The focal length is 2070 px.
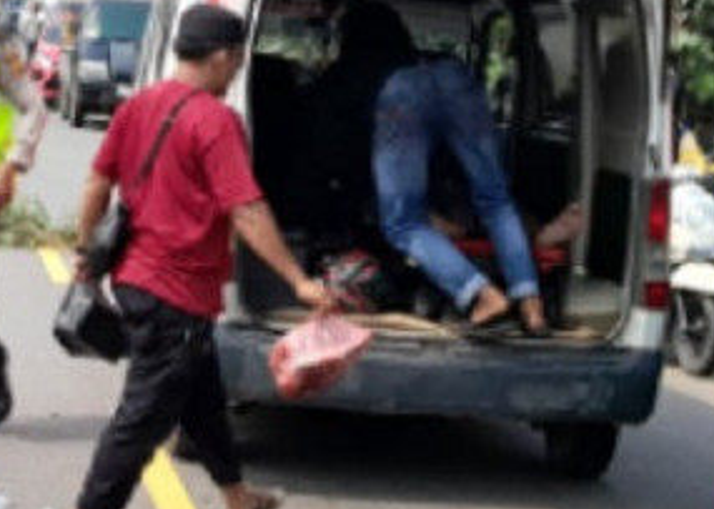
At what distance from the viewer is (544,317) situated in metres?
8.19

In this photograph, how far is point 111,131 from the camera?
695 centimetres

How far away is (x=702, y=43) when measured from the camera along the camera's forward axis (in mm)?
11948

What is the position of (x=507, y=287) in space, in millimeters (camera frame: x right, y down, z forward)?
(590, 128, 8107)

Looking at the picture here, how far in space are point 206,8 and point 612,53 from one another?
7.99ft

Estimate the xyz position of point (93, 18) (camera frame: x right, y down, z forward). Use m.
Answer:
(-3.86, -3.46, 30.42)

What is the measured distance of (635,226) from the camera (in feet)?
26.2

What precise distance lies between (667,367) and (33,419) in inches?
152

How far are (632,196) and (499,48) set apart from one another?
6.22 feet

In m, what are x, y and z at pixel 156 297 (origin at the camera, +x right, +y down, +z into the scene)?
(-0.66, 0.14, 6.76)

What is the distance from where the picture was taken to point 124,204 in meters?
6.84

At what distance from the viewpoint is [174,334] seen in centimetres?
676

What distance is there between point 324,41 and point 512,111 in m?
1.00

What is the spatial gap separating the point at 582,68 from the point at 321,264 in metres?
1.49

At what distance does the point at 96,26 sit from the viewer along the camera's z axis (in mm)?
30244

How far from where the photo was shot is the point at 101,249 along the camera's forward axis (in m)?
6.87

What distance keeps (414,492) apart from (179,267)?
1.78m
